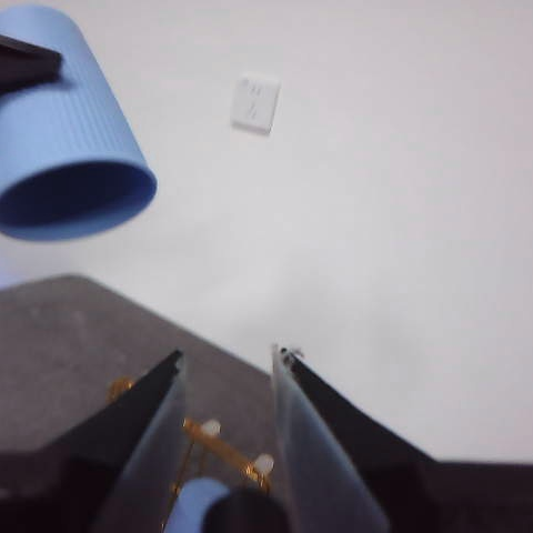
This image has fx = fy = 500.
Prompt: Could you work out the full three-part move from my fingertips to the racked cup at (x=191, y=504)?
Response: In the tool frame, the racked cup at (x=191, y=504) is offset from the fingertips by 4.5 centimeters left, 32.3 centimeters down and 25.7 centimeters forward.

